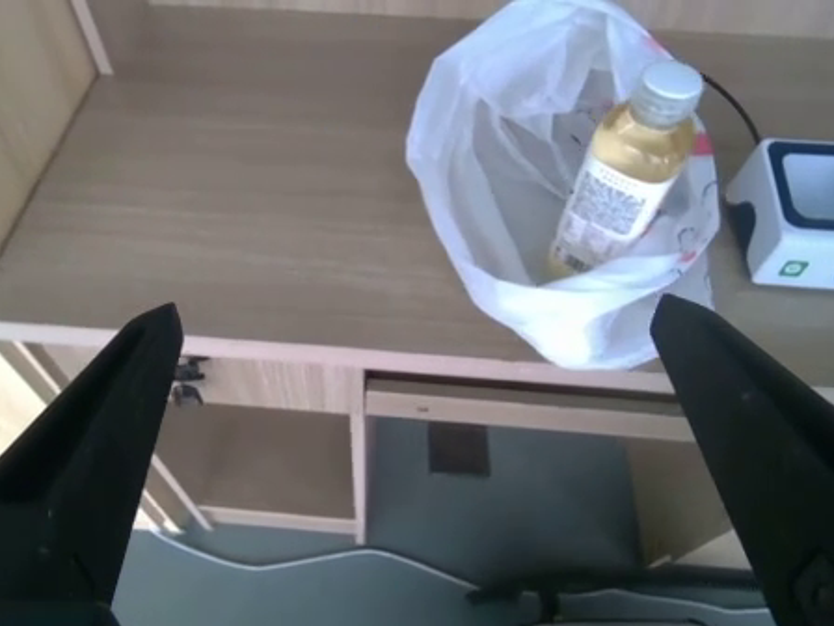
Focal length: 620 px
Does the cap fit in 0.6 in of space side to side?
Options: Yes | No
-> No
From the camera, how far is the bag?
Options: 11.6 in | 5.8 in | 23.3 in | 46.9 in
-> 23.3 in
